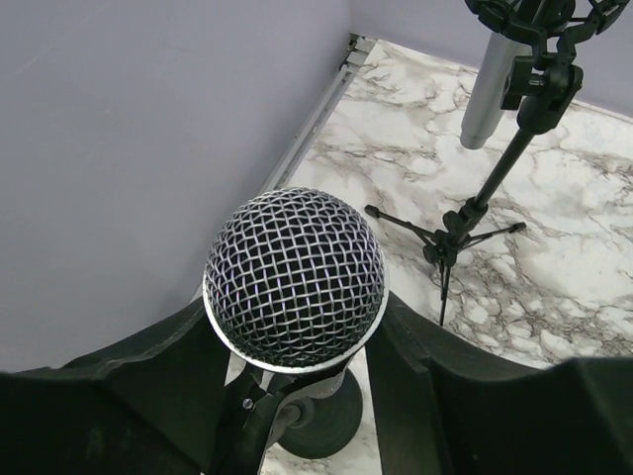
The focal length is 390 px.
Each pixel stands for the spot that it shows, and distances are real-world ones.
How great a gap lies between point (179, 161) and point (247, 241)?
322mm

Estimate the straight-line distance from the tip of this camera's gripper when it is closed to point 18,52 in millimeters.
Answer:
221

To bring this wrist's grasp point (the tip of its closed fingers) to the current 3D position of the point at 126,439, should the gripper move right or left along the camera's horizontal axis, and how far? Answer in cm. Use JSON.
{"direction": "left", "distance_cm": 1.9}

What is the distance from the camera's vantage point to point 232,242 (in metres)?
0.100

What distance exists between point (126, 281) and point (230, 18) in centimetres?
27.6

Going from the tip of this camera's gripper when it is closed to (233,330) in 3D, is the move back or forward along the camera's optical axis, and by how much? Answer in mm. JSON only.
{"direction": "back", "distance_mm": 50}

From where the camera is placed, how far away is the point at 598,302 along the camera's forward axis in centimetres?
45.0

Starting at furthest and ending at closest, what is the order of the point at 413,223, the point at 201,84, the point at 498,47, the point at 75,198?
the point at 413,223 > the point at 201,84 > the point at 75,198 > the point at 498,47

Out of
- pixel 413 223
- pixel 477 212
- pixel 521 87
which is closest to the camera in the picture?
pixel 521 87

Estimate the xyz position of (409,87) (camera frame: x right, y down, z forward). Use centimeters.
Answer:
(13.7, -23.3, 58.0)

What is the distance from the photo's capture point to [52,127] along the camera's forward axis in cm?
25.5

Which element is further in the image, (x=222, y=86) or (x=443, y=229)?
(x=443, y=229)

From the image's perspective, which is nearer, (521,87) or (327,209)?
(327,209)

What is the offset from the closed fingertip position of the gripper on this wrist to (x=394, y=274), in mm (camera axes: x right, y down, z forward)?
(99, 21, 332)

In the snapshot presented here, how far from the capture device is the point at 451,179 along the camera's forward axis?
1.709 ft

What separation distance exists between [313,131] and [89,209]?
0.347m

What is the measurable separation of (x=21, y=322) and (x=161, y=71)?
0.744ft

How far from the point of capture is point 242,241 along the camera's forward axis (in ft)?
0.323

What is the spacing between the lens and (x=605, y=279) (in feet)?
1.506

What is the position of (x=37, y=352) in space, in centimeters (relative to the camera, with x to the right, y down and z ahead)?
(-23.7, 9.3, 32.1)

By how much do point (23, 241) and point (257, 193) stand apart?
1.071 feet

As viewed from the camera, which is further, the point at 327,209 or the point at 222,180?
the point at 222,180

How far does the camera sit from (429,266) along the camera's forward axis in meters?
0.481

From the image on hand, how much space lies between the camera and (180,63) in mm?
333

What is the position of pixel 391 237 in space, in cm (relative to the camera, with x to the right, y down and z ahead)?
(9.3, -0.5, 49.8)

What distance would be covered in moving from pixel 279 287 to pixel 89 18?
0.853 ft

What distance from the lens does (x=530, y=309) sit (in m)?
0.454
